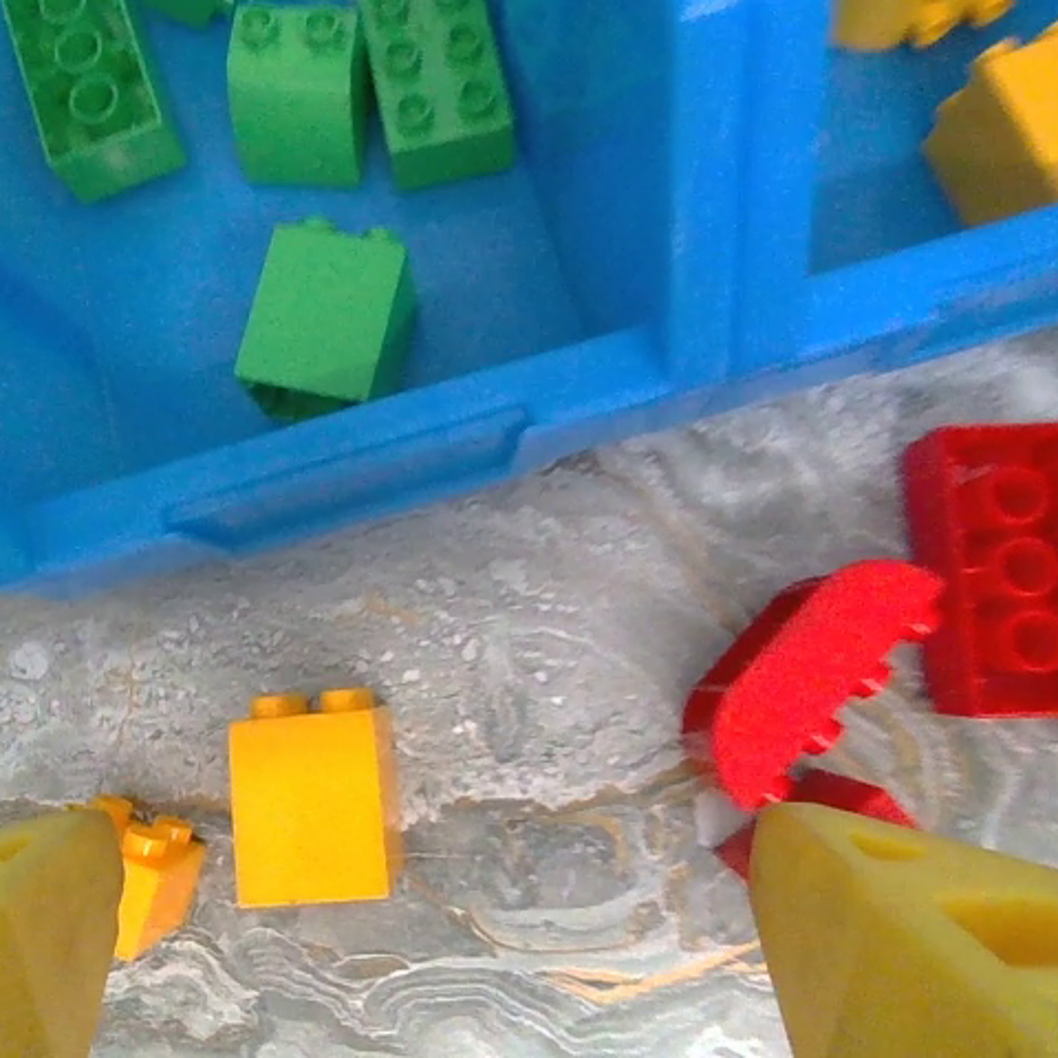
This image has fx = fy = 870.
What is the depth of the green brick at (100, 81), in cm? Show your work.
Actual size ≈ 3.2 cm
Edges: (32, 107), (148, 64)
Size in the image = √((148 − 32)² + (107 − 64)²) = 124 px
Depth = focal length × actual size ÷ size in the image = 870 × 3.2 ÷ 124 = 22.5 cm
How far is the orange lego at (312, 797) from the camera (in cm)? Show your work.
Actual size ≈ 3.7 cm
Edges: (233, 803), (396, 791)
Size in the image = √((396 − 233)² + (803 − 791)²) = 163 px
Depth = focal length × actual size ÷ size in the image = 870 × 3.7 ÷ 163 = 19.7 cm
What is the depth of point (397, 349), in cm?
21.1
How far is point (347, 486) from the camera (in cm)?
17.7
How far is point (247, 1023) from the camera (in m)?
0.20
